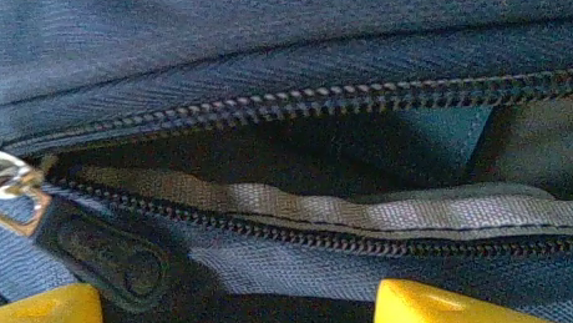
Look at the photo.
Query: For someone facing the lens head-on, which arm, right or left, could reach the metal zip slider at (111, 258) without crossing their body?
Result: right
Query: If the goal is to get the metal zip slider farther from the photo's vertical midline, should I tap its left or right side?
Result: right
